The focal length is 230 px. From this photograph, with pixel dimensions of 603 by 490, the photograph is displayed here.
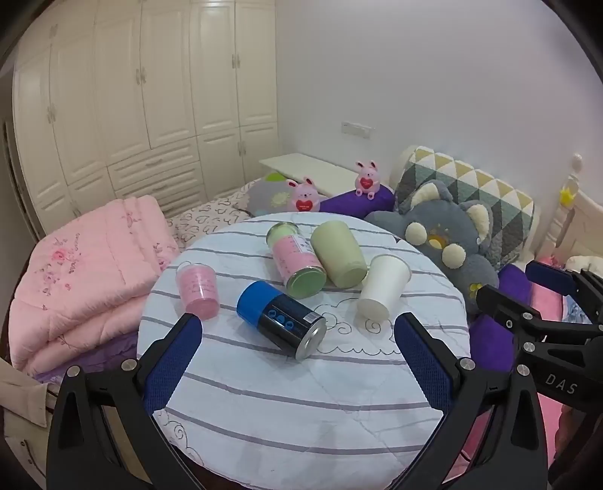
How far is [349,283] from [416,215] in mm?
647

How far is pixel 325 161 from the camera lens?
1.693m

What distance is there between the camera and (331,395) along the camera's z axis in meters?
0.236

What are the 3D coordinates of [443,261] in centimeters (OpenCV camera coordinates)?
(54.5, 5.0, 73.7)

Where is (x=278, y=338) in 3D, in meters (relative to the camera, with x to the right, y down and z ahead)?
(-0.021, 0.109, 0.265)

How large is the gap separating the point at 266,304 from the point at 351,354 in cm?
13.3

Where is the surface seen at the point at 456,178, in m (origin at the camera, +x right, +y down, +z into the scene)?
(0.693, -0.302, 0.799)

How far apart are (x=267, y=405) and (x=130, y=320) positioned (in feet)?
2.149

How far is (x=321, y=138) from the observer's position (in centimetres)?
162.9

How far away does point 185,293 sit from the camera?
0.307 meters

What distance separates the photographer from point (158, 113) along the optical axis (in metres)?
1.320

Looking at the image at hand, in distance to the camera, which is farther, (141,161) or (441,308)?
(141,161)

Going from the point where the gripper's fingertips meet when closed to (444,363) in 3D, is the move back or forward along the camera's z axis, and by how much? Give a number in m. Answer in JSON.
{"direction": "back", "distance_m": 0.066}

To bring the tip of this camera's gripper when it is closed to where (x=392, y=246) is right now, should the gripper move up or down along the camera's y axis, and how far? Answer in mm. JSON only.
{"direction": "up", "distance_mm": 37}

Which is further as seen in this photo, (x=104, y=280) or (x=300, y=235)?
(x=104, y=280)

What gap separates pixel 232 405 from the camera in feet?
0.736

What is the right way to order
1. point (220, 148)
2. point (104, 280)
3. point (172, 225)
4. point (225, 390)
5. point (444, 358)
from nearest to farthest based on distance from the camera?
point (444, 358) → point (225, 390) → point (104, 280) → point (172, 225) → point (220, 148)

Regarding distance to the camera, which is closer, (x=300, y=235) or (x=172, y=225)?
(x=300, y=235)

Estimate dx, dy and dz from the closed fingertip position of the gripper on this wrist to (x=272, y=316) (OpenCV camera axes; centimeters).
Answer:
(-2.9, 4.8, 14.3)

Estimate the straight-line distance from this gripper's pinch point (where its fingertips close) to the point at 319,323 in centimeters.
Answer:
14.9

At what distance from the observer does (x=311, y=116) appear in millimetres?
1603

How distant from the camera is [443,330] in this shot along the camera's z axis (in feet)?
0.959

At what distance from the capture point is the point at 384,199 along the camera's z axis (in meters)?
0.978

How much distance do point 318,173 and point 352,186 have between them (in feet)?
0.958

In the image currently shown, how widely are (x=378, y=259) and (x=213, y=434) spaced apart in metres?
0.336

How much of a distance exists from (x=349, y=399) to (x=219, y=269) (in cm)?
31.1

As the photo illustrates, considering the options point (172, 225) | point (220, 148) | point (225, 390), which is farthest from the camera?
point (220, 148)
